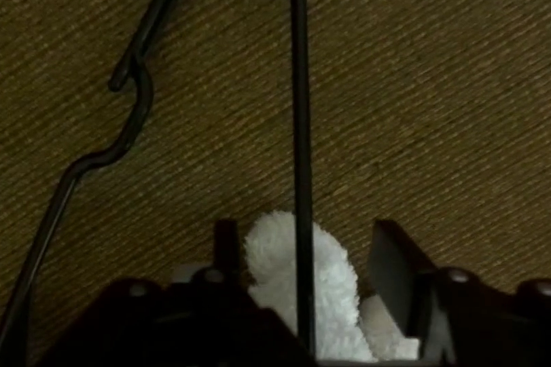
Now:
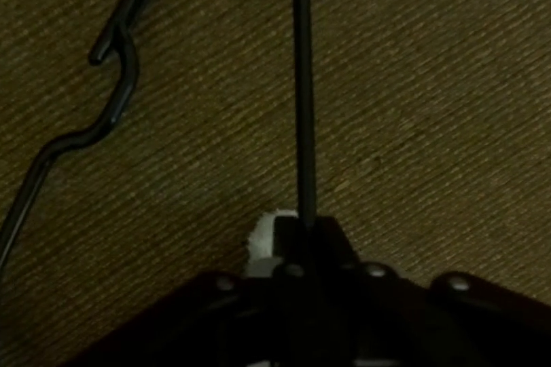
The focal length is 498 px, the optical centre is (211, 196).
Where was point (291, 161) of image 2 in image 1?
[290, 166]
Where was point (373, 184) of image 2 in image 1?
[371, 189]
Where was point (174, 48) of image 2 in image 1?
[181, 59]
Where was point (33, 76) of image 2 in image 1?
[52, 86]
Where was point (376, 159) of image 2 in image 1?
[375, 165]
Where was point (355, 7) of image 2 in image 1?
[356, 18]
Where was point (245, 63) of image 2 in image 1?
[248, 72]
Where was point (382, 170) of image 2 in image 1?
[381, 176]
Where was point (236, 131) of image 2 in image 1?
[238, 137]
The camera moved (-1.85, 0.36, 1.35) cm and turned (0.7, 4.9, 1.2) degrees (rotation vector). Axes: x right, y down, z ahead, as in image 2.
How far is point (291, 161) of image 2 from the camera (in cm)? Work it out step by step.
Match in image 1: (290, 166)
Lens distortion: small
Without the rotation = (290, 166) rotated by (-0.7, -4.9, -1.2) degrees = (246, 171)
Disparity in x = 246 - 291 = -45 px
Pixels from centre = 246 - 211 = 35 px
Depth = (focal length · move right - pixels from centre · move ahead) / disparity = (498 · (-1.85) - 35 · 1.35) / (-45) = (-921.3 - 47.25) / (-45) = -968.55 / (-45) = 21.5 cm
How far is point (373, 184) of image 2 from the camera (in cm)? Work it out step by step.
Match in image 1: (371, 189)
Lens distortion: small
Without the rotation = (371, 189) rotated by (-0.7, -4.9, -1.2) degrees = (325, 192)
Disparity in x = 325 - 373 = -48 px
Pixels from centre = 325 - 211 = 114 px
Depth = (focal length · move right - pixels from centre · move ahead) / disparity = (498 · (-1.85) - 114 · 1.35) / (-48) = (-921.3 - 153.9) / (-48) = -1075.2 / (-48) = 22.4 cm
